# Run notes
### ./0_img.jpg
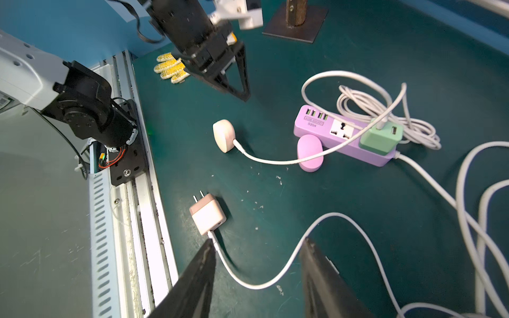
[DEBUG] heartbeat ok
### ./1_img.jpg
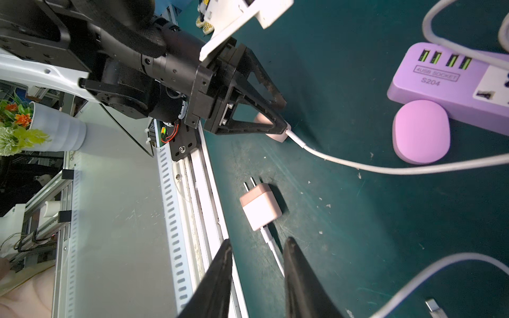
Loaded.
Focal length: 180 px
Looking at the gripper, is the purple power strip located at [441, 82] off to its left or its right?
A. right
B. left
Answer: A
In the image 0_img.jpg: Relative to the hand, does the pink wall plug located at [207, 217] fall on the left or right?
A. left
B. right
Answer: A
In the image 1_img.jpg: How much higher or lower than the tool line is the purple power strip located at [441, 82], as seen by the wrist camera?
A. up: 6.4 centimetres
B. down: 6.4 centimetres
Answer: A
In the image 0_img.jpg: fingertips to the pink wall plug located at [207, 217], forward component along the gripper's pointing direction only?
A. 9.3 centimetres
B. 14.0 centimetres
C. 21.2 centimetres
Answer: B
